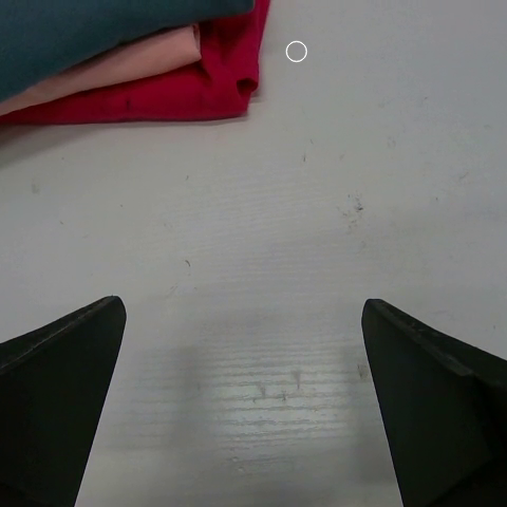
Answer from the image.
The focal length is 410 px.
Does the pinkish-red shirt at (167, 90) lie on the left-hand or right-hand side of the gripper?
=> Left.
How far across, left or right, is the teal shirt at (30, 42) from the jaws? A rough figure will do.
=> 4 inches to the left.
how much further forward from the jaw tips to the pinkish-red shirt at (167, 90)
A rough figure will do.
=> 6 inches.
